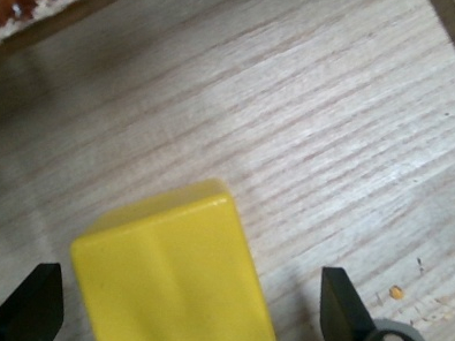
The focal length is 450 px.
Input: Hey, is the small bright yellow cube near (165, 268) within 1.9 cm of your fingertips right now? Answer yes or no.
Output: No.
